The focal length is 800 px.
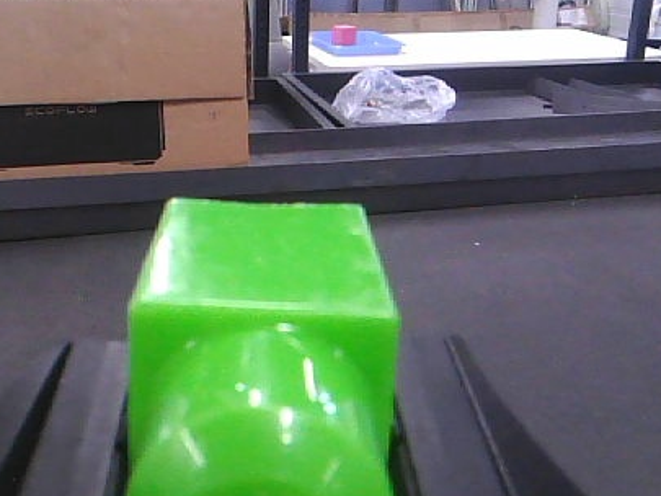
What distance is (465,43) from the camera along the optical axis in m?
2.46

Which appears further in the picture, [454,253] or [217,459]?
[454,253]

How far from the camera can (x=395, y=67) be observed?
2064 mm

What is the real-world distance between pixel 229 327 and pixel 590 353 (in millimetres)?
719

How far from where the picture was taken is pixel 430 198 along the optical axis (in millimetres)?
1052

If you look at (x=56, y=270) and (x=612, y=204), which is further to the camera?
(x=612, y=204)

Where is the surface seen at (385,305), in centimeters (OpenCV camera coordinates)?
(0.6, 0.6, 9.2)

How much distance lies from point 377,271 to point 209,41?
2.827 ft

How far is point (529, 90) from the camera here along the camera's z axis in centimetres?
204.5

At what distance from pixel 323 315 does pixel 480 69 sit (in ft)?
6.68

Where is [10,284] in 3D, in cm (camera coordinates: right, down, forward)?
(-32.8, 3.9, 81.0)

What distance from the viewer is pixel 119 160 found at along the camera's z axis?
36.61 inches

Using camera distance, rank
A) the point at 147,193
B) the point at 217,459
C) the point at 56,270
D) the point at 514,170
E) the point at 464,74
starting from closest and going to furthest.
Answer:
1. the point at 217,459
2. the point at 56,270
3. the point at 147,193
4. the point at 514,170
5. the point at 464,74

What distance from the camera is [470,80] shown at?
2030mm

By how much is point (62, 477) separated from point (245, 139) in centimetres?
90.3

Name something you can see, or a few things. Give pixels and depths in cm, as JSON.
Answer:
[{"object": "glossy green block", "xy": [263, 296], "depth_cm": 9.1}, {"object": "crumpled plastic bag", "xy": [392, 95], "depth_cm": 171.5}]

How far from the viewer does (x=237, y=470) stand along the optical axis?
8.1cm

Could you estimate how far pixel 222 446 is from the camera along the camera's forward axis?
81 mm
